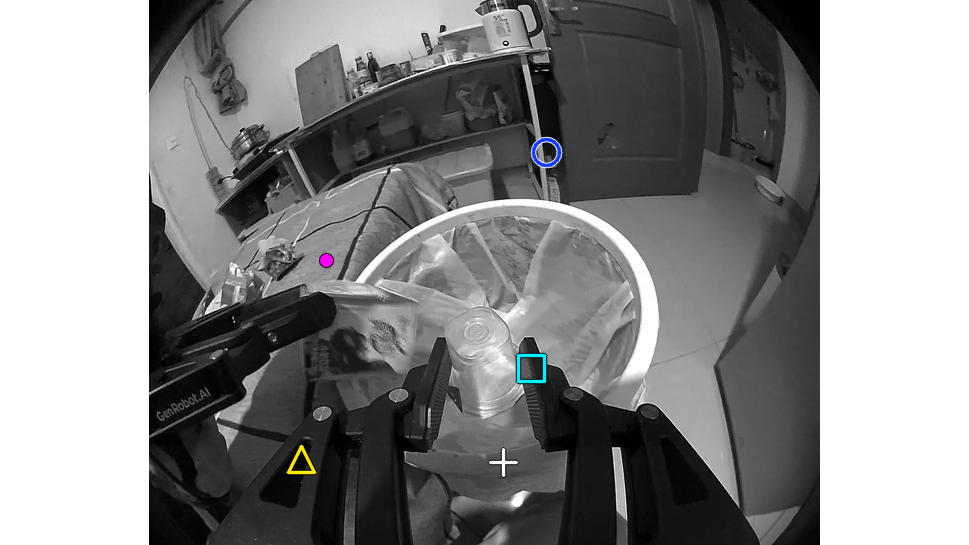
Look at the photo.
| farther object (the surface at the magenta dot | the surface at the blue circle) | the surface at the blue circle |
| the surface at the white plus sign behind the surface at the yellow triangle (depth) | 5.2 centimetres |
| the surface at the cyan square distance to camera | 9.4 centimetres |
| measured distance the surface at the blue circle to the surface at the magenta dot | 105.6 centimetres |
